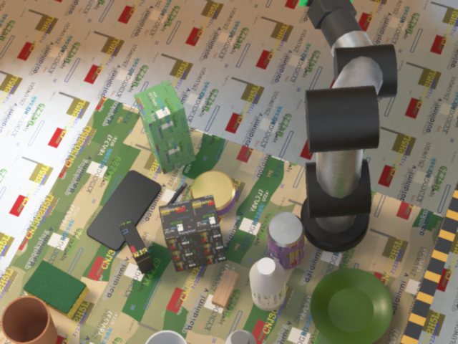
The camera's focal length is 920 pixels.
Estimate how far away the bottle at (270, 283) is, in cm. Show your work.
Real span ≈ 5.8 cm
Edge pixels: (251, 286), (284, 281)
Span in pixels = sqrt((284 - 251)^2 + (286 - 281)^2) = 33 px
Distance = focal length * real span / span in pixels = 920 * 5.8 / 33 = 161.7 cm
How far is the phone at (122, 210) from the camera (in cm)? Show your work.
Real span ≈ 15.7 cm
Edge pixels: (101, 243), (146, 177)
Span in pixels = sqrt((146 - 101)^2 + (243 - 177)^2) = 80 px
Distance = focal length * real span / span in pixels = 920 * 15.7 / 80 = 180.6 cm
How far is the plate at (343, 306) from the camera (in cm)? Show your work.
Real span ≈ 14.6 cm
Edge pixels: (310, 306), (392, 306)
Span in pixels = 392 - 310 = 82 px
Distance = focal length * real span / span in pixels = 920 * 14.6 / 82 = 163.8 cm
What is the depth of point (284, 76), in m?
2.851
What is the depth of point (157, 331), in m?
1.663
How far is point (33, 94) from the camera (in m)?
2.884
